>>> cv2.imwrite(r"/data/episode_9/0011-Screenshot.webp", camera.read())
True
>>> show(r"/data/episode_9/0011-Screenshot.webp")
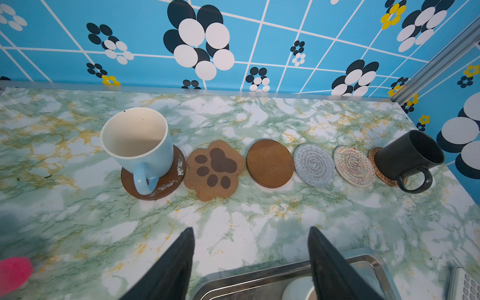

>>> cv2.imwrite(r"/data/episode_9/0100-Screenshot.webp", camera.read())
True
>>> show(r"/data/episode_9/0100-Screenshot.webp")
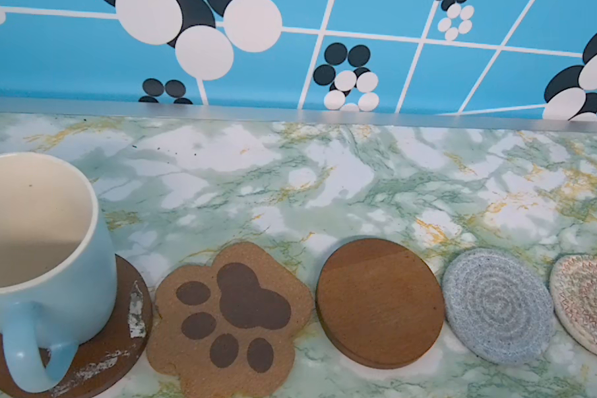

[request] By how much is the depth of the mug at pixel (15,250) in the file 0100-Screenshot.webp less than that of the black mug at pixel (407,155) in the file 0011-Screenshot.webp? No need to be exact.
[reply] 9 cm
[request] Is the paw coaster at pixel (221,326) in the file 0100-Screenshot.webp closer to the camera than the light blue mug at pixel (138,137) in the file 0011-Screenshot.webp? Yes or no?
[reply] No
